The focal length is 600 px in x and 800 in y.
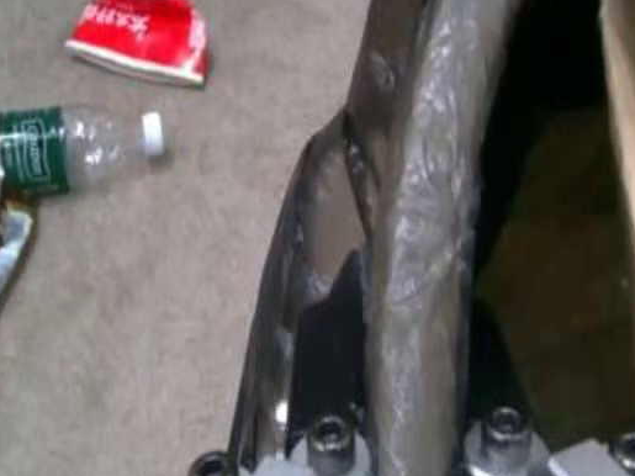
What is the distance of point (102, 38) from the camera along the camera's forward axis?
742mm

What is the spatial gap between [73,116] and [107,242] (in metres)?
0.112

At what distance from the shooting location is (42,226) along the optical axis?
583 millimetres

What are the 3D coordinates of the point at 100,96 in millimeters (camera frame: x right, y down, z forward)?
(-247, -121, 705)

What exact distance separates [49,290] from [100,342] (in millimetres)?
67

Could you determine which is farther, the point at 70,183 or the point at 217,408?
the point at 70,183

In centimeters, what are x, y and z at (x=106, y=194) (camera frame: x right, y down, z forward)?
(-21.0, -3.3, 61.4)

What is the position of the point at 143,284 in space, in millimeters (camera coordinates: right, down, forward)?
(-156, 31, 552)

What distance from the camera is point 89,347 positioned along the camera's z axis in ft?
1.678

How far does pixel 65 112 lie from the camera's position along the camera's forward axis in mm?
612

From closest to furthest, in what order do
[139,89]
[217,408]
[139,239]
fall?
[217,408]
[139,239]
[139,89]

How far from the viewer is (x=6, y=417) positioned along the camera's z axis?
46.9 centimetres

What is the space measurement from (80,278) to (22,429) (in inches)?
4.74

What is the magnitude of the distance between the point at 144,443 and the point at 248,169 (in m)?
0.260

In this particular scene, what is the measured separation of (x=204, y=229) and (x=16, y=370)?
0.620ft

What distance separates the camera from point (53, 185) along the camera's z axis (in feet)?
1.970

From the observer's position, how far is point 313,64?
2.533ft

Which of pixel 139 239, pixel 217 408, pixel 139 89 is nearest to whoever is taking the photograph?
pixel 217 408

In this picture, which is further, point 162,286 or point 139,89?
point 139,89

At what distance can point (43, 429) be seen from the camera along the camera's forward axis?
466 mm

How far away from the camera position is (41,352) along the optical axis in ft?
1.656

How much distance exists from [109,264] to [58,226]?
0.065 m
